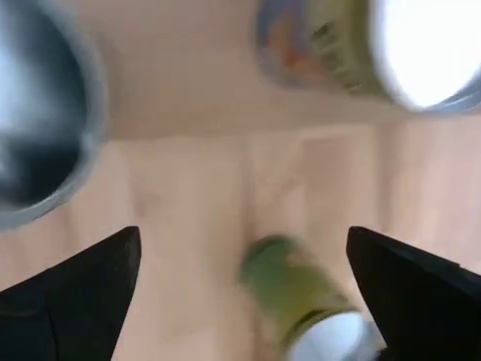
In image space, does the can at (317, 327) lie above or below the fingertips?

Below.

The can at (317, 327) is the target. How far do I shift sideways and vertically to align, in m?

0.052 m to the right and 0.103 m down.

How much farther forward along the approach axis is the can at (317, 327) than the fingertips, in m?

0.064 m.

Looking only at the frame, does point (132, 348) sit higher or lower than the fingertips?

Lower.

